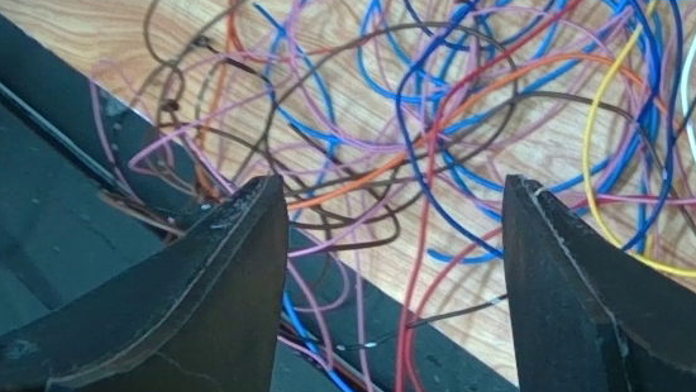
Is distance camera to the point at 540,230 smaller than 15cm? Yes
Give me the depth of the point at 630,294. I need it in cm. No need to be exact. Around 9cm.
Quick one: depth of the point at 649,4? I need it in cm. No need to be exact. It's about 27cm away.
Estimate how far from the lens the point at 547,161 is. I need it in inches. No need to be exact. That's 11in.
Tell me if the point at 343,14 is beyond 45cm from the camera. No
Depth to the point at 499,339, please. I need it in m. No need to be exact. About 0.29m from the camera.
